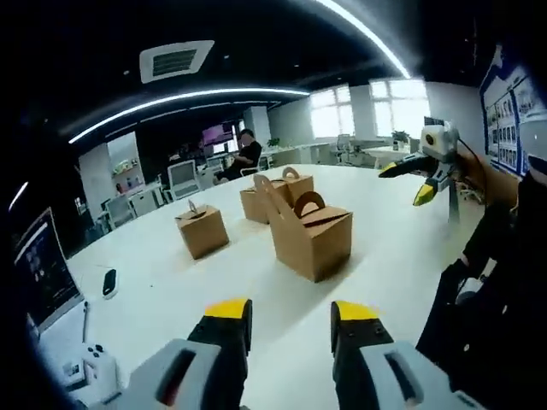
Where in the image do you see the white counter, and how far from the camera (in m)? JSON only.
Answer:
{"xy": [154, 282], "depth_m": 0.289}

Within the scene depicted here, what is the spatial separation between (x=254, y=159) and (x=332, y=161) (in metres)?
2.773

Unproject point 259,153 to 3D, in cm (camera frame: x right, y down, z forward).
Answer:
(-40.3, -96.1, 252.1)

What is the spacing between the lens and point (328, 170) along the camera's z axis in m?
1.002

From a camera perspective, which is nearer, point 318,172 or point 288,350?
point 288,350

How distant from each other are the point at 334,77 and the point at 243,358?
524.0 cm

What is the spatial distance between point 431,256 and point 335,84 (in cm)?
545.6

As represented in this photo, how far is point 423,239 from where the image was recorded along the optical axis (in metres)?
0.295

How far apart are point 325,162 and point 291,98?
8.653 feet

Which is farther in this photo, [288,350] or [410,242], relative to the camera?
[410,242]

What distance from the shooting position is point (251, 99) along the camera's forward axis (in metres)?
4.616

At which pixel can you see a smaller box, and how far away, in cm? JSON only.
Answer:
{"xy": [202, 229], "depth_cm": 35.3}

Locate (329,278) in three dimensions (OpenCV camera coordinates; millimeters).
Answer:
(66, 93, 262)

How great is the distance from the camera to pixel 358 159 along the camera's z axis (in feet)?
14.002

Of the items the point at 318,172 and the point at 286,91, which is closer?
the point at 318,172

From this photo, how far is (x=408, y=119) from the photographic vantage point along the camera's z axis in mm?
3139

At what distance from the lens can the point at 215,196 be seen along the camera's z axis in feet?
2.704

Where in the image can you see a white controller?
(92,366)

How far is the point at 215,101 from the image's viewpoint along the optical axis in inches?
158.98

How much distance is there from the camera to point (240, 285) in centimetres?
27.4
